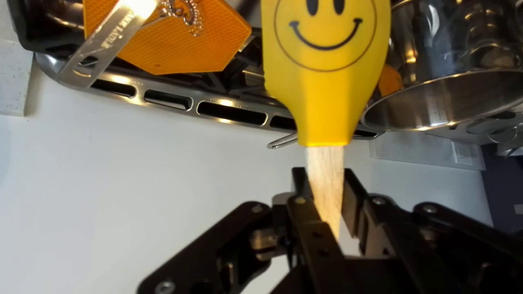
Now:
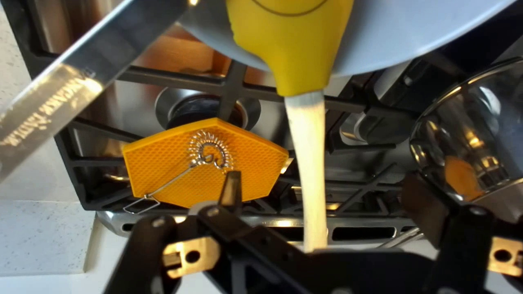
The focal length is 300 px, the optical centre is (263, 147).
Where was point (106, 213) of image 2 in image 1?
[48, 57]
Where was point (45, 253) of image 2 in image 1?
out of view
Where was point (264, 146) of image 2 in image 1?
[231, 15]
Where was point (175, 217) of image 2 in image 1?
[126, 76]
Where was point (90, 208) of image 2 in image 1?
[31, 47]
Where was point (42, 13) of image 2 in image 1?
out of view
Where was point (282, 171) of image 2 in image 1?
[241, 48]
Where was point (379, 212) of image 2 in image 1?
hidden
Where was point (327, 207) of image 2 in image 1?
[272, 94]
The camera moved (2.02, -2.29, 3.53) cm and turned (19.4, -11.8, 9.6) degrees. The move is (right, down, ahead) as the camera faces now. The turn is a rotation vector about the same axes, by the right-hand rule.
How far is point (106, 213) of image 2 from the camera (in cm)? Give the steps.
In image 1: (48, 57)
Lens distortion: small
Without the rotation = (48, 57) rotated by (-19.4, 11.8, -9.6) degrees = (132, 192)
Parallax in x = 132 - 106 = 26 px
Pixels from centre = 132 - 263 = -131 px
Depth = (focal length * move right - pixels from centre * move ahead) / parallax = (300 * 2.02 - (-131) * 3.53) / 26 = (606 - (-462.43)) / 26 = 1068.43 / 26 = 41.1 cm
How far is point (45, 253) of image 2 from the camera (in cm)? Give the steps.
In image 1: out of view, so can't triangulate
Depth ~ 41.1 cm
